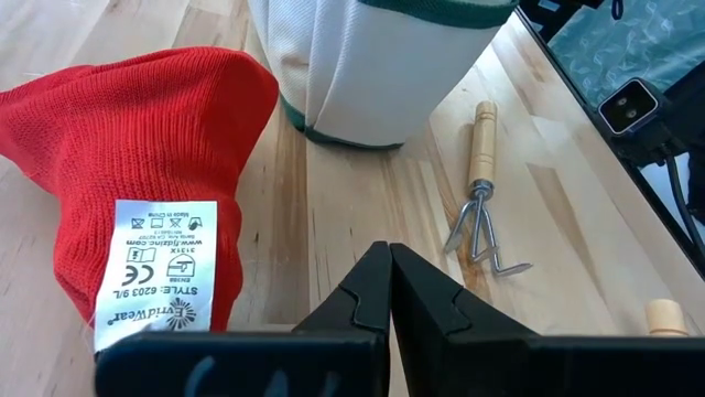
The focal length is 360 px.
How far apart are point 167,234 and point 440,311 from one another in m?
0.078

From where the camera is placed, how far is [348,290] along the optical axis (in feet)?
0.242

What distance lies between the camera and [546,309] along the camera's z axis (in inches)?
8.41

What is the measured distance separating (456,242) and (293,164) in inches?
4.35

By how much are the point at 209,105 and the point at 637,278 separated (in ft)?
1.000

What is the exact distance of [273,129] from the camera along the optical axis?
0.227 meters

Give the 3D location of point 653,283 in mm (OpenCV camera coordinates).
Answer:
(221, 61, 261)

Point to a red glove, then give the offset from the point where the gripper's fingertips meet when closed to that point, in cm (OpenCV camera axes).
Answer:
(143,188), offset (-7.5, -2.3, -0.1)

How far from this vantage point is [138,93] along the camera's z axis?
129mm

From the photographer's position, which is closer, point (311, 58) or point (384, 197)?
point (311, 58)

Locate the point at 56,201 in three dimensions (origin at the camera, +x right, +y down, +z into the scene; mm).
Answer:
(-132, 0, 156)

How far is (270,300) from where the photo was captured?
0.162 metres

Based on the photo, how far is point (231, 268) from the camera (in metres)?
0.108

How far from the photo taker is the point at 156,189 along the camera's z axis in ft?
0.359

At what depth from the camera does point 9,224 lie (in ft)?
0.475

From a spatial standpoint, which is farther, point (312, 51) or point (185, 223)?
point (312, 51)

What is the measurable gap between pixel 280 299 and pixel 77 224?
86 mm

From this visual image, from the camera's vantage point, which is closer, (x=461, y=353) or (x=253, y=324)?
(x=461, y=353)
